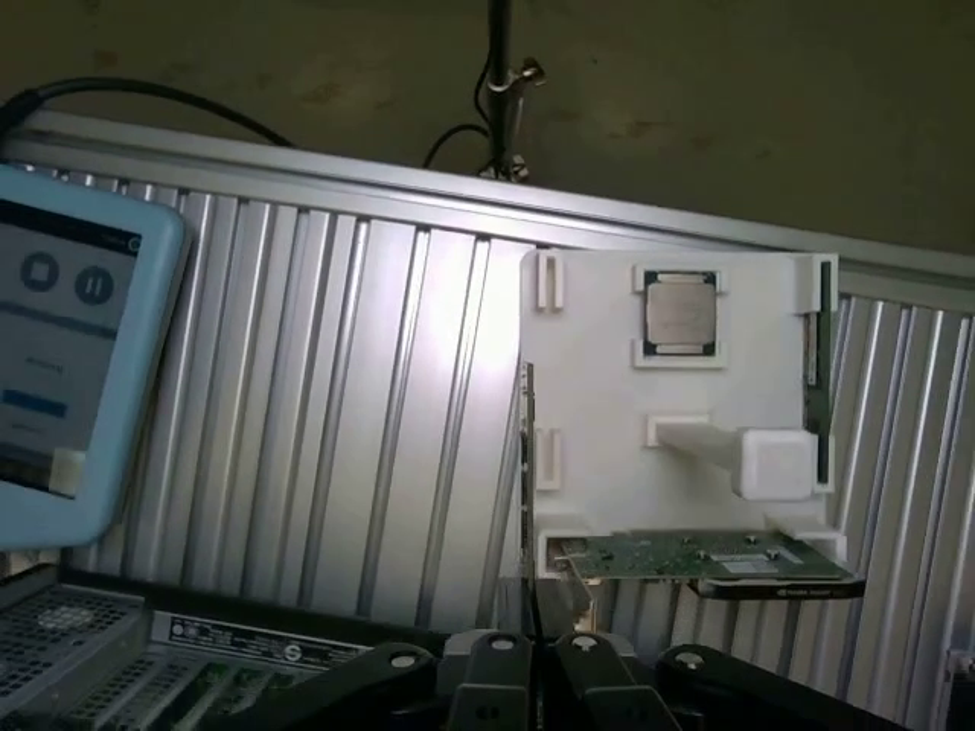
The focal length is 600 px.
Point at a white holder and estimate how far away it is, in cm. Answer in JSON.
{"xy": [671, 442], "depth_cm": 34.6}
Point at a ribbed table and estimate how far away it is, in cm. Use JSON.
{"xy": [352, 396], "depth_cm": 39.1}
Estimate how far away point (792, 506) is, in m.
0.376
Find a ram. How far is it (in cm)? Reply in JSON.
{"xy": [823, 351], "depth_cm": 36.4}
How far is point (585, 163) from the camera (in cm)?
124.6
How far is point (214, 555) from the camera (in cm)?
39.0
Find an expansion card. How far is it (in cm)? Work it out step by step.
Pixel: (716, 562)
Edges: (556, 564), (835, 564)
Span in pixels = 835 - 556 = 279 px
True span ≈ 15.2 cm
Depth = focal length * true span / span in pixels = 600 * 15.2 / 279 = 32.7 cm
